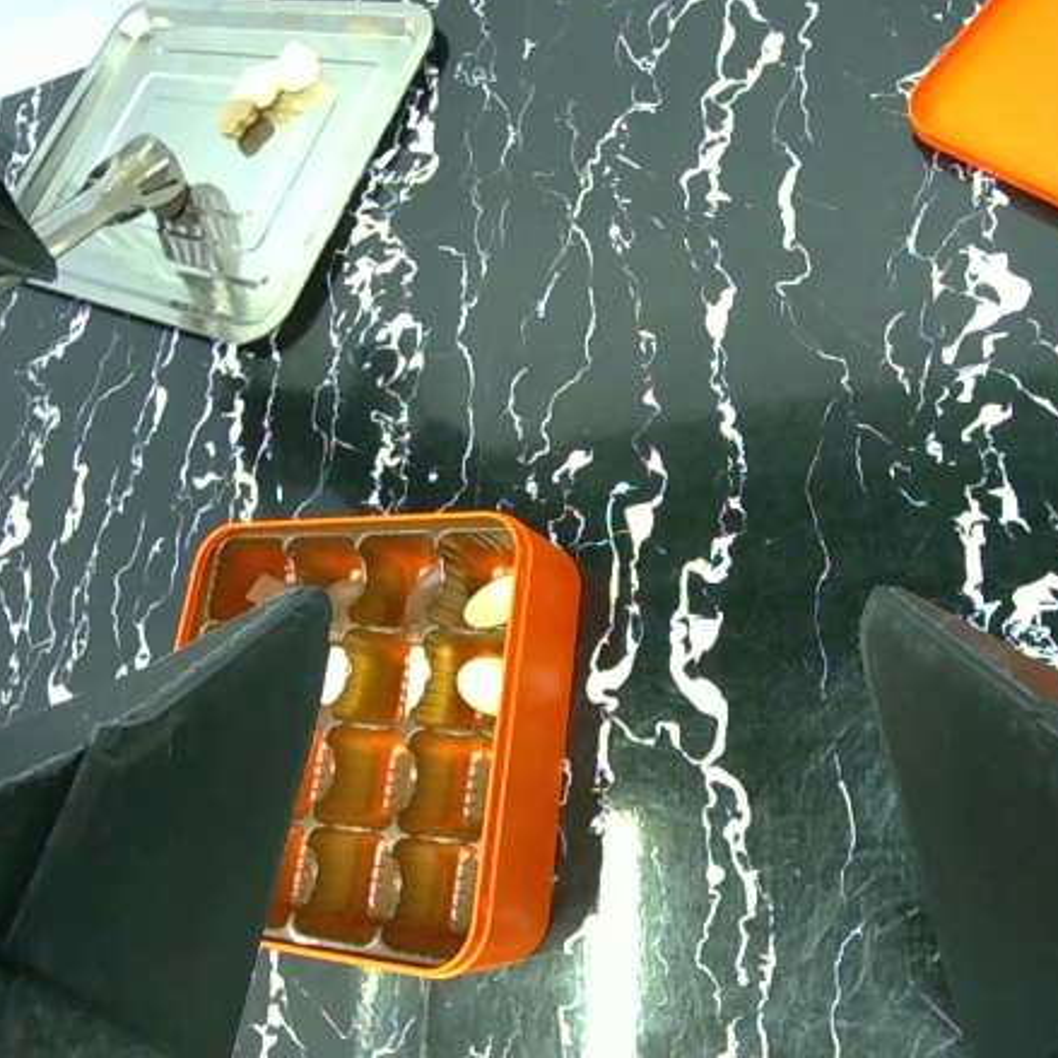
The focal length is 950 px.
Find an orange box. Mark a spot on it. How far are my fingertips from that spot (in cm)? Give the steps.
Where the fingertips would meet: at (591, 613), depth ≈ 14.9 cm
Orange box: at (418, 871), depth ≈ 40.0 cm
Forward = object depth − fingertip depth = 40.0 − 14.9 = 25.1 cm
Right of the fingertips ≈ -7.7 cm
Down from the fingertips ≈ 14.3 cm
Total distance = √(forward² + right² + down²) = √(25.1² + (-7.7)² + 14.3²) = 29.9 cm
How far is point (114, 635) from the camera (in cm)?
54.9
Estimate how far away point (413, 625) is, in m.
0.43
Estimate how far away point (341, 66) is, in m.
0.65
